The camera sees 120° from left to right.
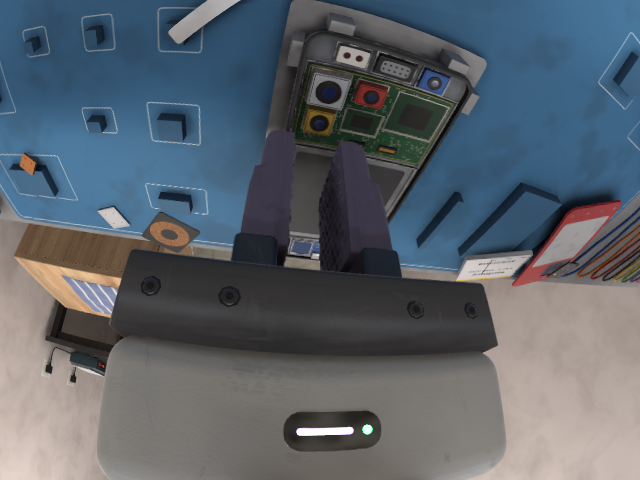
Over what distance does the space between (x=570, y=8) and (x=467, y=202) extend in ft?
0.50

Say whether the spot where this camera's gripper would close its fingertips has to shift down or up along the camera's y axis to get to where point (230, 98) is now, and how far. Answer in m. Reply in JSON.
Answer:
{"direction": "up", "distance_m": 0.042}

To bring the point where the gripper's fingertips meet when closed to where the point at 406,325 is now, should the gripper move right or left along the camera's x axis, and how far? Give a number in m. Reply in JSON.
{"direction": "right", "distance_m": 0.025}

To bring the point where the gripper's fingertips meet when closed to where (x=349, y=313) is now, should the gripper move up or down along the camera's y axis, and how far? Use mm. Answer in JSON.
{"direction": "down", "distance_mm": 46}

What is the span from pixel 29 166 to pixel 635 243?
679mm

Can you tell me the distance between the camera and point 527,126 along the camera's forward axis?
14.7cm

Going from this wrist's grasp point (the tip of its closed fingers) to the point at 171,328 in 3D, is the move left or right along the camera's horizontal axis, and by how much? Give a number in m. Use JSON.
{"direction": "left", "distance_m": 0.025}

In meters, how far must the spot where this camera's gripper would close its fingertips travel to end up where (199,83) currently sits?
0.07

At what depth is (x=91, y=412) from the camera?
1.30 m

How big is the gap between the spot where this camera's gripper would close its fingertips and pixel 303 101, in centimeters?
3.1

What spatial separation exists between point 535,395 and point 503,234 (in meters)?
0.95

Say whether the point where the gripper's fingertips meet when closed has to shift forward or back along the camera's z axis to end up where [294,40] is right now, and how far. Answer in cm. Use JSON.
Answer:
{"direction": "back", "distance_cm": 2.8}

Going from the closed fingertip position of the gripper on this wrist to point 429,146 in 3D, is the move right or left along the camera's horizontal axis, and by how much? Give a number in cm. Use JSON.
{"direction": "right", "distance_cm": 6.1}

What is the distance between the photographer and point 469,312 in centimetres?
7.3

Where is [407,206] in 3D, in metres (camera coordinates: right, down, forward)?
(0.062, -0.024, 0.210)

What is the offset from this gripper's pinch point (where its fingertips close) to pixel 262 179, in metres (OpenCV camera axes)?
(-0.013, 0.011, -0.036)

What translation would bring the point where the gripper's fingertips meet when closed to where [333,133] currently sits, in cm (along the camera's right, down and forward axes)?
(1.1, -2.1, 1.0)

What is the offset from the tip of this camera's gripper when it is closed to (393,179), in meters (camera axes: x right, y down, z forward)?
(0.046, -0.004, 0.037)

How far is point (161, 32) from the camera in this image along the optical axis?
104 mm

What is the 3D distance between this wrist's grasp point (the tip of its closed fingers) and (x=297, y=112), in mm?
28
